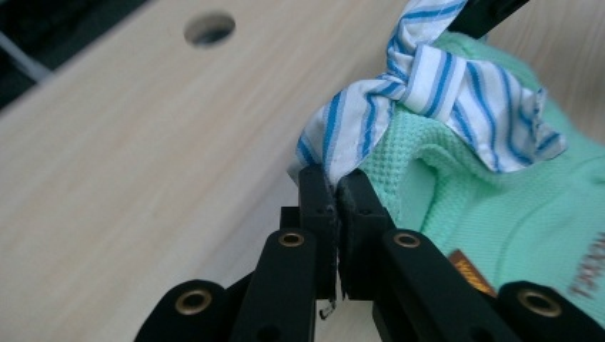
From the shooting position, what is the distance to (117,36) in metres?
0.298

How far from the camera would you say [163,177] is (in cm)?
22.0

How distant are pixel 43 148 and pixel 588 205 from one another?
37.7 cm

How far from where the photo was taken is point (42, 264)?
19.8cm

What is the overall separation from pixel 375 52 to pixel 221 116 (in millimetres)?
139

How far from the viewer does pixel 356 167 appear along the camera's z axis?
10.2cm

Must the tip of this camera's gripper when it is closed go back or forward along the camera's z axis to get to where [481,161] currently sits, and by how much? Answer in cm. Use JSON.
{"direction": "forward", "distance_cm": 1.9}

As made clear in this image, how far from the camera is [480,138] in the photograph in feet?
0.407

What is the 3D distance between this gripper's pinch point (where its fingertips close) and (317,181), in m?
0.019

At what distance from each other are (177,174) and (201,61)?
0.367 ft

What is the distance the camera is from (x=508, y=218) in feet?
0.578

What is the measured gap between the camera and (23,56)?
46.25 inches

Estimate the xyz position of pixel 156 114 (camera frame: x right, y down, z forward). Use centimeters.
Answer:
(-11.8, -4.5, 24.8)

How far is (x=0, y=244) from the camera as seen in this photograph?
0.206 metres

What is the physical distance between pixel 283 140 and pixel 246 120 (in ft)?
0.116

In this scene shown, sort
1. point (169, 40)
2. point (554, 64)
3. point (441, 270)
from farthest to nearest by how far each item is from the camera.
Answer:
point (169, 40), point (554, 64), point (441, 270)

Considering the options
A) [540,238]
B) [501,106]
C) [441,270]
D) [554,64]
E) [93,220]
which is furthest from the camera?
[554,64]

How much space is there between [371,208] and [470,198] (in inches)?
4.52

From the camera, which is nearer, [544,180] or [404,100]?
[404,100]

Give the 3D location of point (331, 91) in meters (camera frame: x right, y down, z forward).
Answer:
(0.023, -0.063, 0.244)

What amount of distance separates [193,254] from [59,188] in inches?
4.69

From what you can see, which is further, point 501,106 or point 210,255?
point 210,255

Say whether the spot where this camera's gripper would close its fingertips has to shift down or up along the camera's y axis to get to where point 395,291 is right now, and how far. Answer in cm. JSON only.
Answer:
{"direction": "down", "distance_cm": 1.8}

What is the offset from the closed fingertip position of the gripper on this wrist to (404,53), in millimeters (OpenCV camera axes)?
(29, -53, 4)

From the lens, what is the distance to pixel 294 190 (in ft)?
0.681

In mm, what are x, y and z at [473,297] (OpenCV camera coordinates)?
(30, 22, 54)

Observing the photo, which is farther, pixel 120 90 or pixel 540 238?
pixel 120 90
